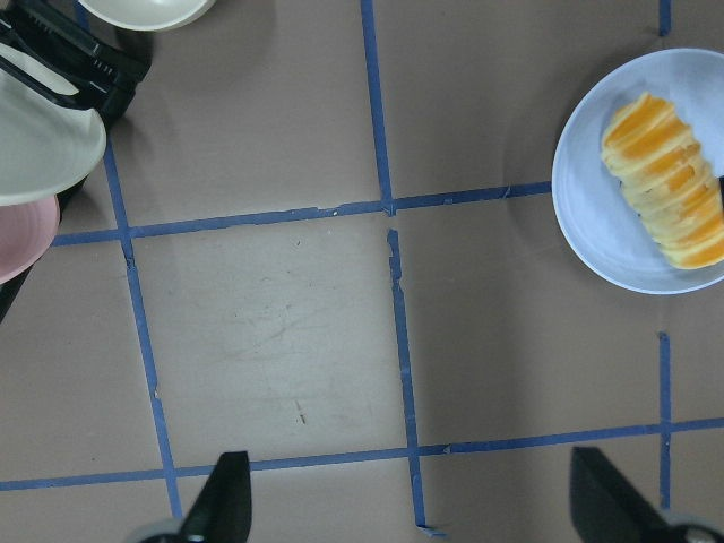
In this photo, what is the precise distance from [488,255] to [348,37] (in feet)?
0.736

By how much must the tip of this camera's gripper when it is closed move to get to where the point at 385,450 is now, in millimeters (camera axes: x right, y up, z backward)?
(6, -119, -353)

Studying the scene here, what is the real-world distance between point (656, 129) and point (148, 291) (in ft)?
1.498

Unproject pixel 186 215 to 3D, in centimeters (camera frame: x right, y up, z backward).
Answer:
(-16.4, 5.0, -47.5)

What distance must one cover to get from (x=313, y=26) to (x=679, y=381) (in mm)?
464

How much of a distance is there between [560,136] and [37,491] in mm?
614

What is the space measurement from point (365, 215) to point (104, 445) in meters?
0.346

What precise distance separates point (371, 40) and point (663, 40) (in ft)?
0.806

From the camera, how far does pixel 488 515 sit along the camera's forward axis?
0.524 meters

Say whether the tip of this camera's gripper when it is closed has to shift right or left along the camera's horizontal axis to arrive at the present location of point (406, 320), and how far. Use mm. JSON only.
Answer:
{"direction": "right", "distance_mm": 25}

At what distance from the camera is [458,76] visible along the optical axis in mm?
447

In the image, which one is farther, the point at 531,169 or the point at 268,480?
the point at 268,480

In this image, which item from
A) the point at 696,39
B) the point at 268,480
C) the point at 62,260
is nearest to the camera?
the point at 696,39

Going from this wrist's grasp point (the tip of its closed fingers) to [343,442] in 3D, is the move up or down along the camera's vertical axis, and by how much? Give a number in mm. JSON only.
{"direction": "down", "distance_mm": 111}

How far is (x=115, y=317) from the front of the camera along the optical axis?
49.4cm

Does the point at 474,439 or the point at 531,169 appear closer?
the point at 531,169

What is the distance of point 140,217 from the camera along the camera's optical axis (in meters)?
0.476

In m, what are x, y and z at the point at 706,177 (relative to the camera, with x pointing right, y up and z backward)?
(0.270, 0.074, -0.415)

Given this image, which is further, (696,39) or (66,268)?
(66,268)

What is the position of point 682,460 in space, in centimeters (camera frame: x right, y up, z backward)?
(30.8, -18.6, -50.9)

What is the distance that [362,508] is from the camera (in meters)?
0.526

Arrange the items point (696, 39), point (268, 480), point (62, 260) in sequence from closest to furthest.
point (696, 39) < point (62, 260) < point (268, 480)

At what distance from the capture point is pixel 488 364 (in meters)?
0.495

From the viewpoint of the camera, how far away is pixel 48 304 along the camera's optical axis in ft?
1.618

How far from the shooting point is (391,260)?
0.478 meters

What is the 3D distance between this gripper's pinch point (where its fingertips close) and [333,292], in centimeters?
33.0

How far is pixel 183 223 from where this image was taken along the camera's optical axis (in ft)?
1.562
